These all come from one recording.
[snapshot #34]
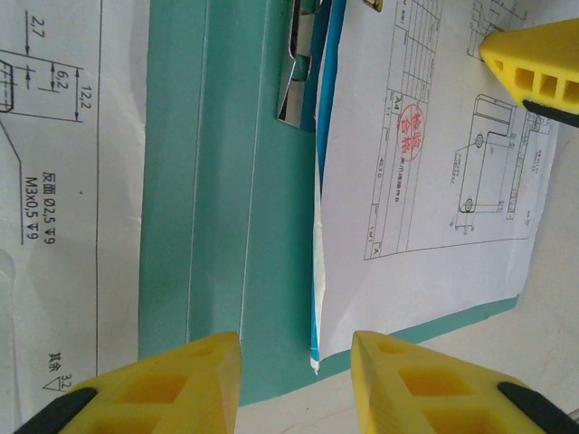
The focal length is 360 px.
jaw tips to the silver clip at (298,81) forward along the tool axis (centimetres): 6.1
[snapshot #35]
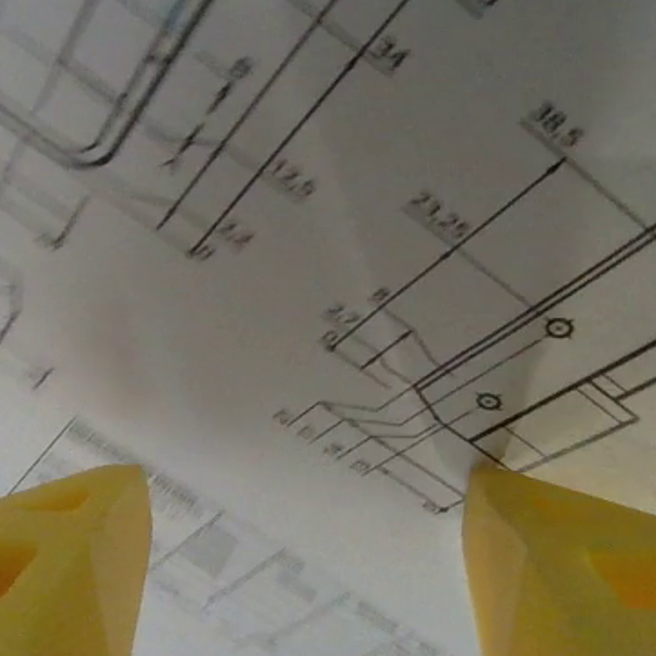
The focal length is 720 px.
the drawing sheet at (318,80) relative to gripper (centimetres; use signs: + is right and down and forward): +0.1, -5.7, -0.5
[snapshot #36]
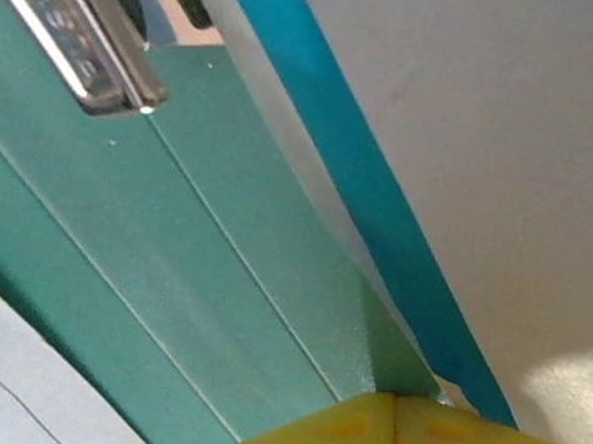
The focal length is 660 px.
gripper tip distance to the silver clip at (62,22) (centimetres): 6.8
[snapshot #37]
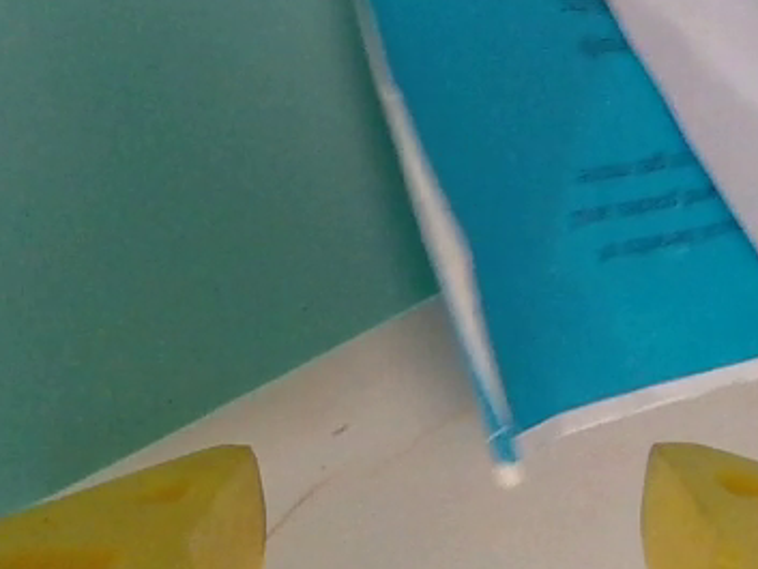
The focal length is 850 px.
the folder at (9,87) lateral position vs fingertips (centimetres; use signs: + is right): -5.5
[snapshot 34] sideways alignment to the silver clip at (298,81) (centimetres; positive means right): +0.1
